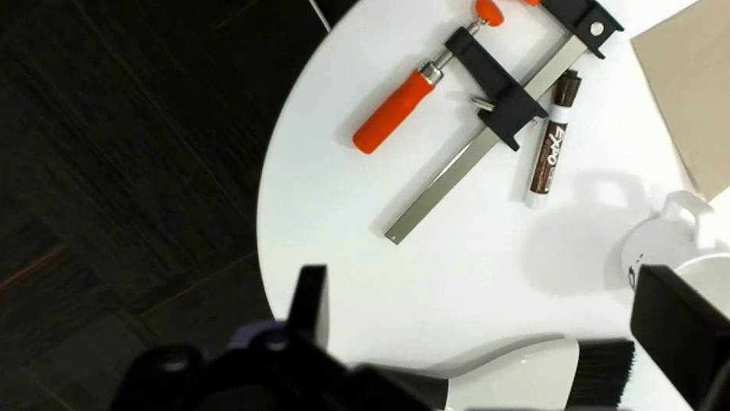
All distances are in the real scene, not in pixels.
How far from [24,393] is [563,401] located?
5.140 ft

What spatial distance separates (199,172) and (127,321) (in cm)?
47.7

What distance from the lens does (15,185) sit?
4.329ft

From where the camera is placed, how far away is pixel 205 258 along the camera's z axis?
139.5 cm

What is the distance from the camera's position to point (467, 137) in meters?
0.481

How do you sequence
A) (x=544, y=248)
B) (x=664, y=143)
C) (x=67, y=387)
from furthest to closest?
(x=67, y=387) → (x=544, y=248) → (x=664, y=143)

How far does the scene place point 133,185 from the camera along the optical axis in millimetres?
1317

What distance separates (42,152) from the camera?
128.5 cm

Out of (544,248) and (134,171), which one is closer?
(544,248)

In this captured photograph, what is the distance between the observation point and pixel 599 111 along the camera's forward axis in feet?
1.549

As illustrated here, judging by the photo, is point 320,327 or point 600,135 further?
point 600,135

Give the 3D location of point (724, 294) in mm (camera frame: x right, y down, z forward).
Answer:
(302, 75, 472)

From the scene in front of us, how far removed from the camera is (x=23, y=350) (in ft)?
4.981

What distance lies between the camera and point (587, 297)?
21.56 inches

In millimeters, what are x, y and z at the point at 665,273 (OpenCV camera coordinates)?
(77, 18, 145)

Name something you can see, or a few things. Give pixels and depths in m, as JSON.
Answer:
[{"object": "cup", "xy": [673, 244], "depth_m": 0.454}, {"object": "marker", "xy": [550, 146], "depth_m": 0.468}, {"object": "clamp", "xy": [511, 107], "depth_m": 0.449}]

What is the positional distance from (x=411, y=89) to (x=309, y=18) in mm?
789

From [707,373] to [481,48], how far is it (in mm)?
353
